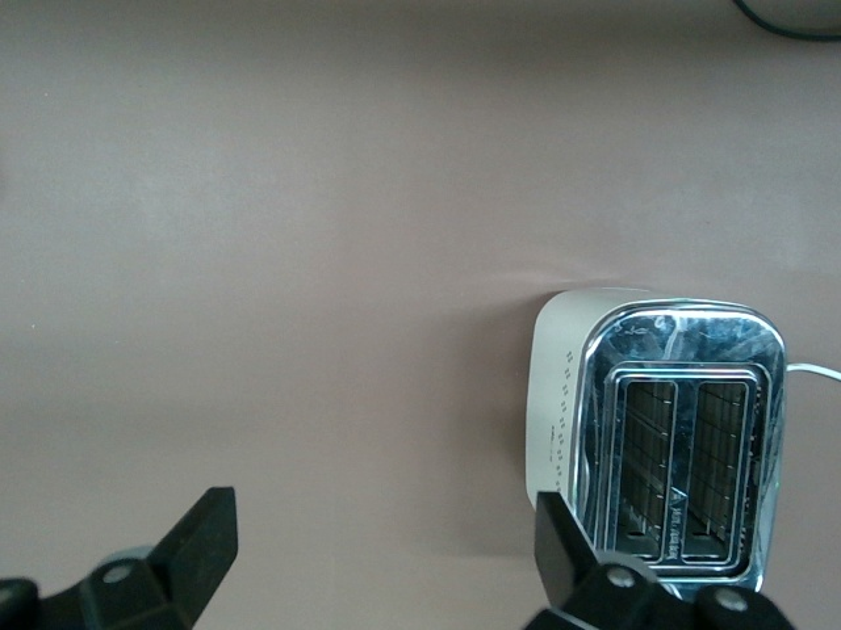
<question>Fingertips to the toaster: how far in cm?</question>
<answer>About 29.2 centimetres from the toaster.</answer>
